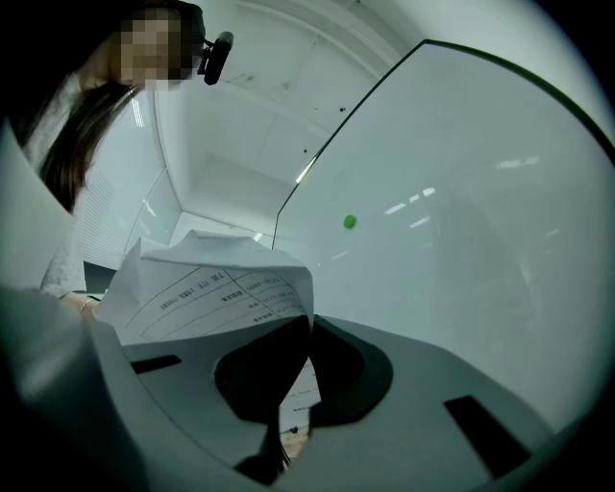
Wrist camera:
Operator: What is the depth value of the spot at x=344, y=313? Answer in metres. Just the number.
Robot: 0.241
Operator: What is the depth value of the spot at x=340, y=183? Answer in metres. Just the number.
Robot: 0.379
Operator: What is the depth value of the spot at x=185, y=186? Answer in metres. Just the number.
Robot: 2.207
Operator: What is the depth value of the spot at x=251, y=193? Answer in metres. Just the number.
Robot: 3.090
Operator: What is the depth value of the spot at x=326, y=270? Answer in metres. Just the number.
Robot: 0.334
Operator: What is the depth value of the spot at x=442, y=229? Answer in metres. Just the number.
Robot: 0.135
